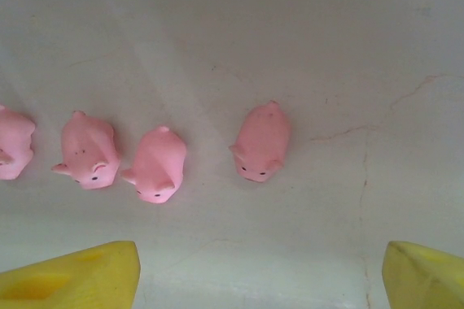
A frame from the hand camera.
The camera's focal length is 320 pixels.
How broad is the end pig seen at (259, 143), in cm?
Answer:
Approximately 3.0 centimetres
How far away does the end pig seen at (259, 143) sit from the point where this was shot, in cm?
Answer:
Approximately 18.2 centimetres
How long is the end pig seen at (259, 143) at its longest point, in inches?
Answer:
Approximately 1.8 inches
